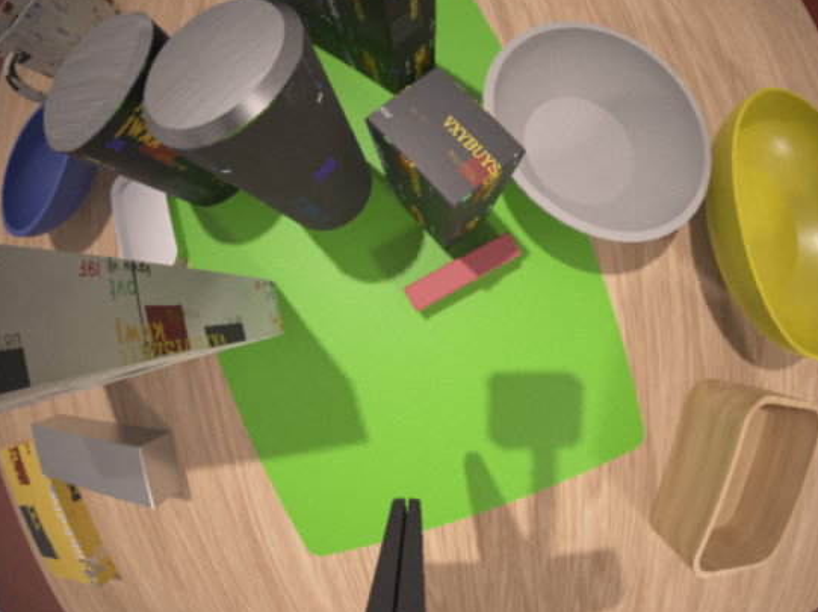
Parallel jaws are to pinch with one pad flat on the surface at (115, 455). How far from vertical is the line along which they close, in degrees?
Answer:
0°
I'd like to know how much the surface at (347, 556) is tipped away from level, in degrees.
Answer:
1°
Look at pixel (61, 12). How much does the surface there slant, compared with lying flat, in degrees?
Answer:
88°
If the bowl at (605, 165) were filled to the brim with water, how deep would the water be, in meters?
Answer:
0.042 m
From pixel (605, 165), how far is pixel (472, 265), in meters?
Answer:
0.104 m
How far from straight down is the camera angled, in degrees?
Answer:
4°
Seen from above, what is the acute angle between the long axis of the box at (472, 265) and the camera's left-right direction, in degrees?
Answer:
29°
